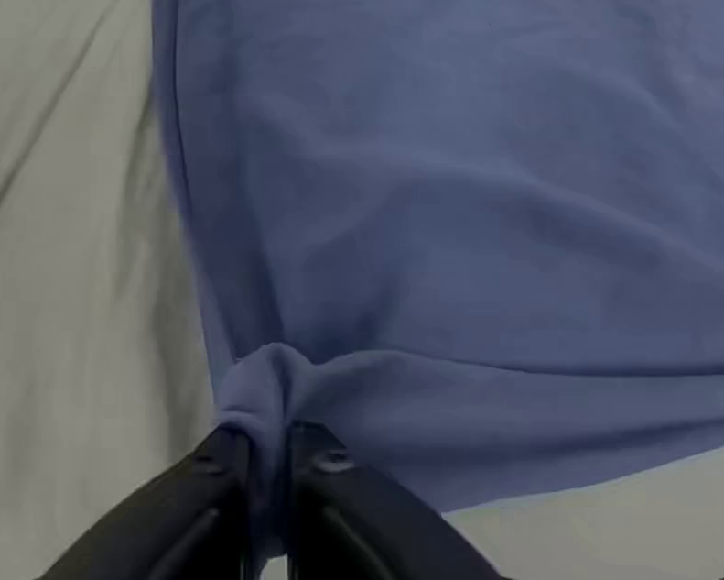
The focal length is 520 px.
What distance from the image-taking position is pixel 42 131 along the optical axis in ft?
0.451

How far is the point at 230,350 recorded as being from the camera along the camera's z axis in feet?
0.433

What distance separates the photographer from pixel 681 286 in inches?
6.90

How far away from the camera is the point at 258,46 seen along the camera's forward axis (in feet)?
0.531

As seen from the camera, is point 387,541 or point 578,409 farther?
point 578,409

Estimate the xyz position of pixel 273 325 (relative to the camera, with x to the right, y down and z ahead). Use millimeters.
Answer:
(-24, 10, 139)

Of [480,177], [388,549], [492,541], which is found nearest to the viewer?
[388,549]

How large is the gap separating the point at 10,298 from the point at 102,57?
89 mm

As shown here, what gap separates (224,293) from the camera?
0.448 ft

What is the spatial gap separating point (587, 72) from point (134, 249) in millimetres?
183

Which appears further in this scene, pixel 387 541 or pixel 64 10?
pixel 64 10

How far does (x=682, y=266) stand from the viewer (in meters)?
0.177

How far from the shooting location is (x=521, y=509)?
14.6 centimetres

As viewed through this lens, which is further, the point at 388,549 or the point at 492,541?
the point at 492,541

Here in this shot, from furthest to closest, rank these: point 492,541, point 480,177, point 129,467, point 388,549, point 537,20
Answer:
1. point 537,20
2. point 480,177
3. point 492,541
4. point 129,467
5. point 388,549

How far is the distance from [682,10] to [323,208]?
24.4 cm

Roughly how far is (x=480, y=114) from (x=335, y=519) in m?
0.142

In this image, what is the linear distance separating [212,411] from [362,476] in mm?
53

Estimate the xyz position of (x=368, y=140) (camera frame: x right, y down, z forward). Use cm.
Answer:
(0.3, -4.7, 16.0)

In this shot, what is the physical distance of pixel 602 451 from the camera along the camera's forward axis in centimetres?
15.3

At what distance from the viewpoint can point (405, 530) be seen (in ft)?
0.247

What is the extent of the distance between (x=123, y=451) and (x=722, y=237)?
23.0 cm

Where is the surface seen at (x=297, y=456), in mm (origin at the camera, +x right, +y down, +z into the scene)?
(-11, 31, 93)
